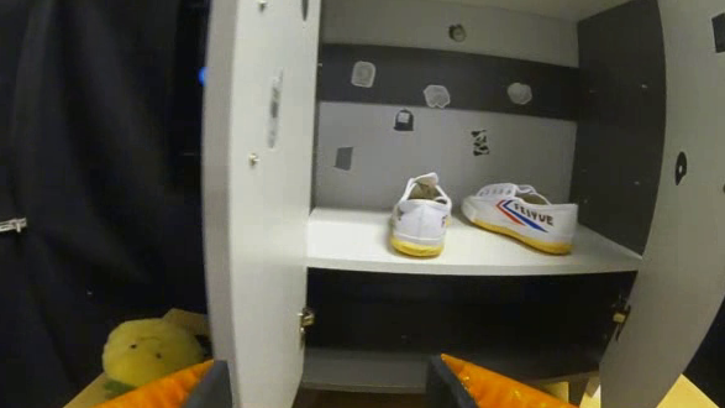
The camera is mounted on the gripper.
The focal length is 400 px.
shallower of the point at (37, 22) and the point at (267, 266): The point at (267, 266)
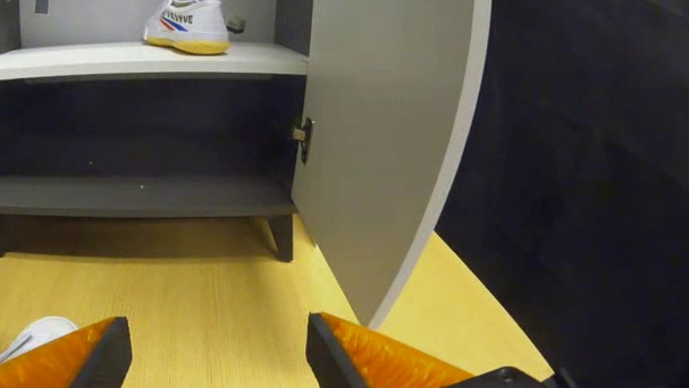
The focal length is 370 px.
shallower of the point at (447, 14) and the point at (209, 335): The point at (447, 14)
